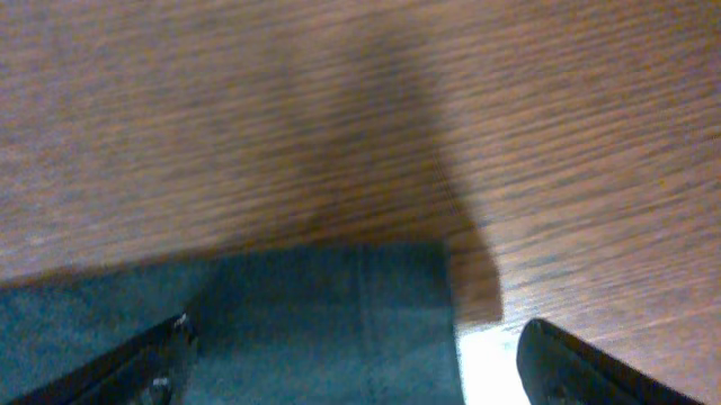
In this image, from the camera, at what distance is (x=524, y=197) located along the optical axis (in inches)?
4.02

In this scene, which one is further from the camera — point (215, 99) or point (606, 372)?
point (215, 99)

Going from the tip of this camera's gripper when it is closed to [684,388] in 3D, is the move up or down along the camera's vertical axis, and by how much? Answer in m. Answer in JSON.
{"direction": "down", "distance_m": 0.023}

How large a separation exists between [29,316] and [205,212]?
2.12 inches

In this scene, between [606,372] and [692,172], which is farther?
[692,172]

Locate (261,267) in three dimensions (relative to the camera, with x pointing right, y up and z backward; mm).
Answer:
(-26, -18, -98)

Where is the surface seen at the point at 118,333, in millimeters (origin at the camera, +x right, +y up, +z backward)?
(-64, -36, -97)

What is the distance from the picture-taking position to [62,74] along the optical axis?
90 millimetres

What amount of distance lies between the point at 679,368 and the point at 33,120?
195mm

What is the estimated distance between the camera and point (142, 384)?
72mm

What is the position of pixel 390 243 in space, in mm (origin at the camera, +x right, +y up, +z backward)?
(9, -12, -100)

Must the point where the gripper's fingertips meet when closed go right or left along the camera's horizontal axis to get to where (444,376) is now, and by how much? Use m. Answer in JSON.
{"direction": "right", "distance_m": 0.026}

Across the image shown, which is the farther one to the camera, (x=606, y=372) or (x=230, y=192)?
(x=230, y=192)

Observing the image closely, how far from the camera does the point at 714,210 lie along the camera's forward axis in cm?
10.7

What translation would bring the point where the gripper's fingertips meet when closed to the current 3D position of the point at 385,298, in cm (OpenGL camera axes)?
(0.8, 0.8, -0.7)

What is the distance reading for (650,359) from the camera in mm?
110

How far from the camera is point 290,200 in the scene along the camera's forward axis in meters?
0.097

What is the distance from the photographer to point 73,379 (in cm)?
6.0

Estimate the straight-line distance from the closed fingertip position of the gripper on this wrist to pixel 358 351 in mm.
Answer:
11

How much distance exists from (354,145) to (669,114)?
91 millimetres

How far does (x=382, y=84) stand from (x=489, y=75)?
0.029 metres

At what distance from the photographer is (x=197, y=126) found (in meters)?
0.094

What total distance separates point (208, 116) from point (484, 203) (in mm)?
77

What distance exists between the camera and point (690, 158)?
0.105 m

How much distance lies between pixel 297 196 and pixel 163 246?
3.8cm
